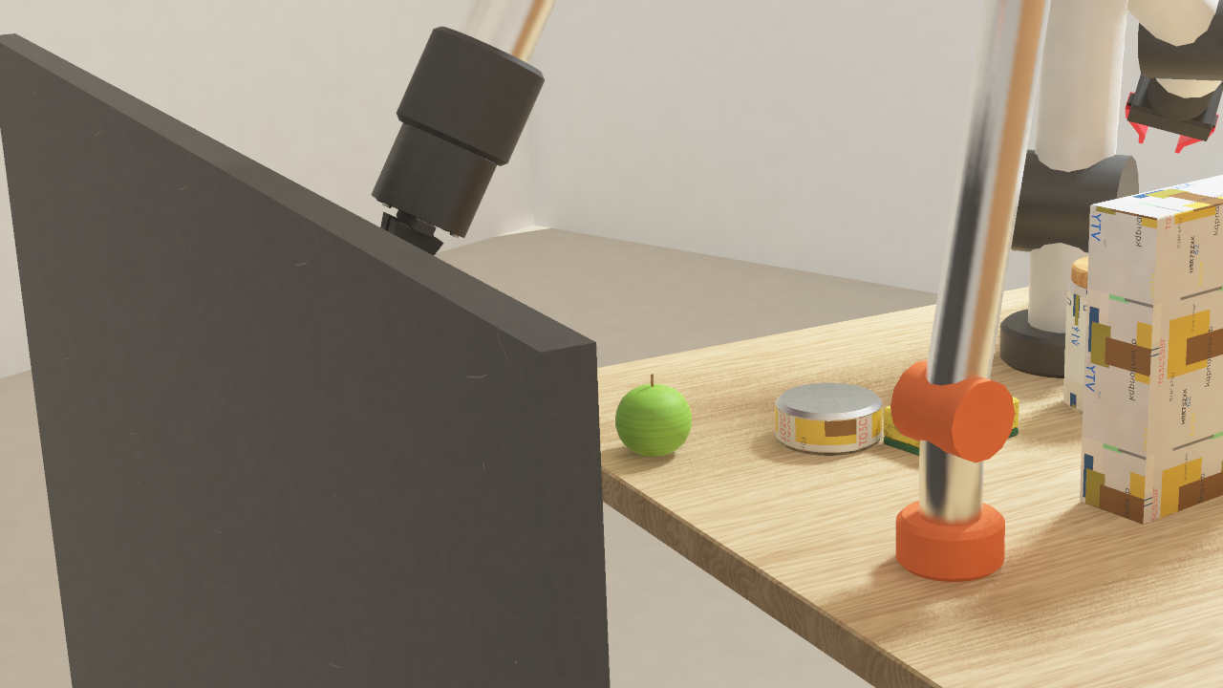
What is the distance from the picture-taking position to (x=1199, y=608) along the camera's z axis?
4.014ft

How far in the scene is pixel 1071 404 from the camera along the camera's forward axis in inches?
62.44

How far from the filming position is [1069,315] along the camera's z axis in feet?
5.158

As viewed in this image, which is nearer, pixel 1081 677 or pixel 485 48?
pixel 485 48

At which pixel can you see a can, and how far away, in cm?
(828, 419), 150.1 cm

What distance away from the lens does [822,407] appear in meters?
1.517

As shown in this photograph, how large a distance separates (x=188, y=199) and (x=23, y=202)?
496 mm

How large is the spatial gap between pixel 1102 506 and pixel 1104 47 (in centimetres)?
45.0

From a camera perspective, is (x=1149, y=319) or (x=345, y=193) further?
(x=345, y=193)

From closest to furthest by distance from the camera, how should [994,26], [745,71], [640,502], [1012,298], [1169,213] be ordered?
[994,26], [1169,213], [640,502], [1012,298], [745,71]

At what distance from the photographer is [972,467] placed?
126.7cm

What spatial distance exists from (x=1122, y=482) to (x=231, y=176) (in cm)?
72.6

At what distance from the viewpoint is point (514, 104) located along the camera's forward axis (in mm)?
998

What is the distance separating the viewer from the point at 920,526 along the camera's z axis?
1278 millimetres

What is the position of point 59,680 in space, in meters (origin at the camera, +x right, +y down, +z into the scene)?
(-0.947, 0.578, 3.316)

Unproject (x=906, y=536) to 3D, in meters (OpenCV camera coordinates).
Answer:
(0.196, 0.128, 1.283)

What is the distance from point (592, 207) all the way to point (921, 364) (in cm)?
502.1

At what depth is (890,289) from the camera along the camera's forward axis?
554.2 cm
